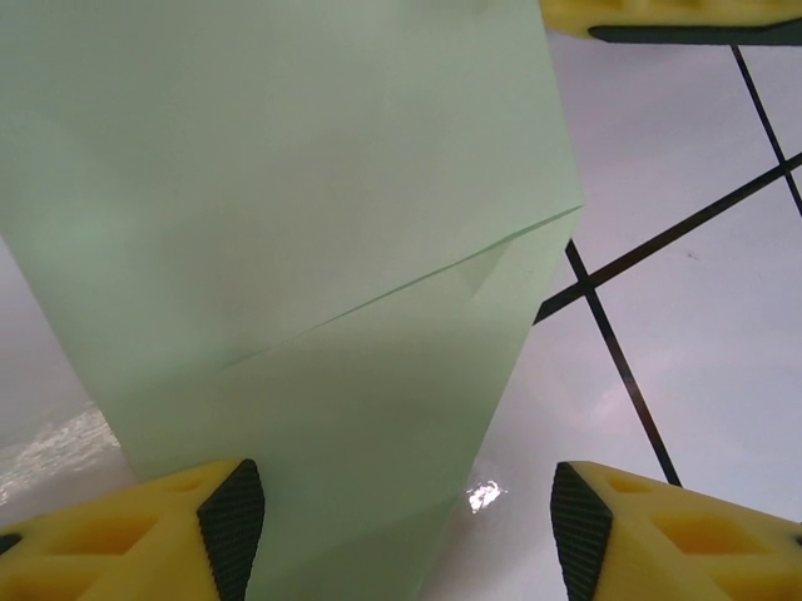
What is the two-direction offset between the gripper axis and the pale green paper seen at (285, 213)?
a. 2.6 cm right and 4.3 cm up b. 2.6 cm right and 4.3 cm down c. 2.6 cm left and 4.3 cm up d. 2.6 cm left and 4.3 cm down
c
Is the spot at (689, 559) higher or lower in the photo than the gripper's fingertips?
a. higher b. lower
b
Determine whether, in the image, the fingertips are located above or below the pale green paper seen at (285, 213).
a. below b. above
a
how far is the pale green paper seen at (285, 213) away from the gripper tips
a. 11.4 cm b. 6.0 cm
b
